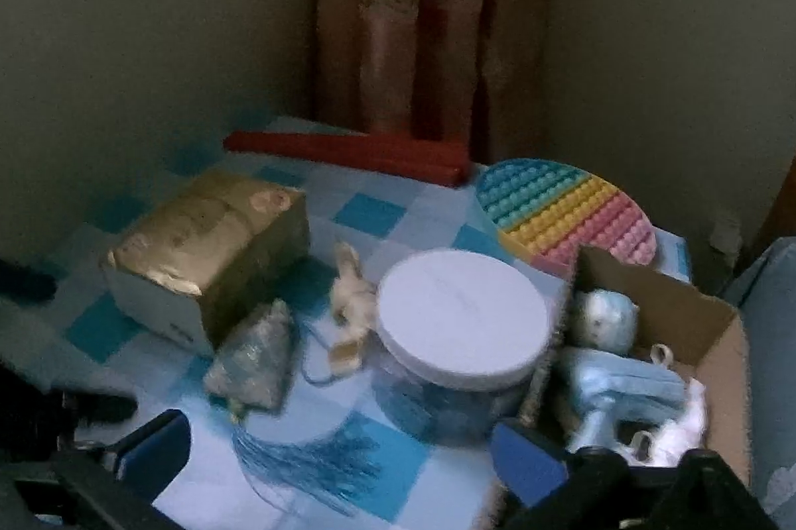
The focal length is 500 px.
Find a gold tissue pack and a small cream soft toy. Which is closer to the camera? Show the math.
Gold tissue pack: pixel (213, 255), depth ≈ 30.3 cm
Small cream soft toy: pixel (349, 301), depth ≈ 33.5 cm
Compare the depths: 30.3 < 33.5
Closer: gold tissue pack
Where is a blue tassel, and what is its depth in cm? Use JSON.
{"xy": [313, 457], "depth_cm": 27.0}
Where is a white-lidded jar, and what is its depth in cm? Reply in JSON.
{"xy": [459, 341], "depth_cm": 24.5}
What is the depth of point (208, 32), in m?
0.486
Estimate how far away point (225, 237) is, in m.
0.316
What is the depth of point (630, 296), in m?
0.302
